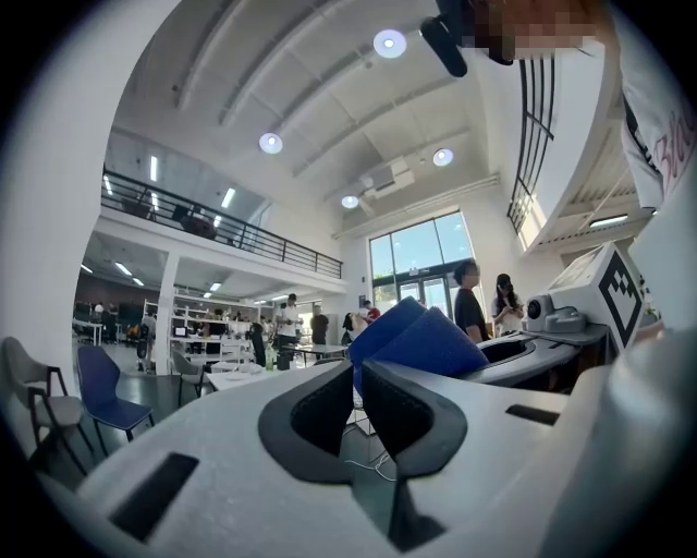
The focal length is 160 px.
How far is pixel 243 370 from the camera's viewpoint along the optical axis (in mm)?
1001

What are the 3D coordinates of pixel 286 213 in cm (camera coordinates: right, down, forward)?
(-222.7, -216.4, 499.3)

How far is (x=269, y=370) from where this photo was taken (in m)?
1.141

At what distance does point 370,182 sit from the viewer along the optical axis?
14.936ft

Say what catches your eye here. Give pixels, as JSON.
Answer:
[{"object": "cloth", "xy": [418, 338]}]

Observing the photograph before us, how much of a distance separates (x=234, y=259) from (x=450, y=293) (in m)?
5.691

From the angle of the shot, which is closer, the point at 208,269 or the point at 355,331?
the point at 208,269

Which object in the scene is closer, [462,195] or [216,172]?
[216,172]

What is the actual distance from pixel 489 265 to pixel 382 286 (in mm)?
3409

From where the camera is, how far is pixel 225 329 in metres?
3.153

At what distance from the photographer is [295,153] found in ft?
14.226

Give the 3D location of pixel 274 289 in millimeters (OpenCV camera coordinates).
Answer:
(-2905, 386, 5663)

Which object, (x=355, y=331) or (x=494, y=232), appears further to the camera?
(x=355, y=331)

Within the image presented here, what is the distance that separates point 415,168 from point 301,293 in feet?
20.059

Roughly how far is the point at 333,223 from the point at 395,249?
2.824m

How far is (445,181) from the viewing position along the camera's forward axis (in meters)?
4.460

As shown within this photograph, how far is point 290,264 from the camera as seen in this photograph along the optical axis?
4418 millimetres

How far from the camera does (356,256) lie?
6.432 metres
